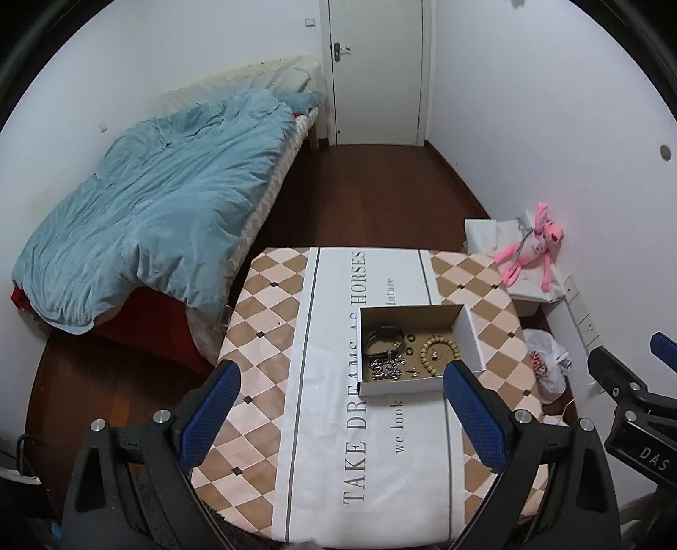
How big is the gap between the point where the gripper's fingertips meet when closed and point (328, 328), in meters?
0.322

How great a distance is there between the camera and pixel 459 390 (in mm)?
95

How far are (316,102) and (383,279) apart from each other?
6.131 feet

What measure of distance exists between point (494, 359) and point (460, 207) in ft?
4.527

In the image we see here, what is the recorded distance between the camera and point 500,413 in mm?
69

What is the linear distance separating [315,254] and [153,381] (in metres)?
0.861

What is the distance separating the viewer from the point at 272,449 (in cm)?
31.3

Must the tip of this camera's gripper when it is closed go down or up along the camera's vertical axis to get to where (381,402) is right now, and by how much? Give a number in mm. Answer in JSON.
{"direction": "down", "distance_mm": 138}

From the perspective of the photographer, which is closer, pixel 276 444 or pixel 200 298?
pixel 276 444

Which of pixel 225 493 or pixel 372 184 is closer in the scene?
pixel 225 493

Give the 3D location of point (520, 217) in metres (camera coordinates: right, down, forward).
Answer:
(0.825, -0.321, 0.948)

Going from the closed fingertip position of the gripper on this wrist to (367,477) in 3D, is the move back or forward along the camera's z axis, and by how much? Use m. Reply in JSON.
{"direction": "forward", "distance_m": 0.156}

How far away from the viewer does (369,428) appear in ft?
1.097

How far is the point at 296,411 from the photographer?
13.94 inches

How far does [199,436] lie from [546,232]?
3.498 feet

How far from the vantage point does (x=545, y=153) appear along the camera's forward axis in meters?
0.703

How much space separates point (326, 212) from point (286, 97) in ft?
3.419

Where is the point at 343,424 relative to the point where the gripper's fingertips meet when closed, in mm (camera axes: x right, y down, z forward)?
(5, 165, 210)

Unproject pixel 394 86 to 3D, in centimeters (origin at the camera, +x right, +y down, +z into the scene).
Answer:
(48.8, -180.0, 177.4)

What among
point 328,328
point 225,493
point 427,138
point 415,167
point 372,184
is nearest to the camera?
point 225,493

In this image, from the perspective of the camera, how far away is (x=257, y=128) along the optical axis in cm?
93.7

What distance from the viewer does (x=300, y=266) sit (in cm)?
55.0

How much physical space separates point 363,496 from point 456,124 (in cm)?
207.7

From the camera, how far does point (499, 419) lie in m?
0.067

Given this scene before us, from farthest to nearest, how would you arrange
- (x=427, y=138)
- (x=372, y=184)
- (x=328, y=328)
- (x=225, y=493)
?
(x=427, y=138) → (x=372, y=184) → (x=328, y=328) → (x=225, y=493)

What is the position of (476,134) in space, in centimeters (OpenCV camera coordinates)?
(84.8, -95.0, 124.7)
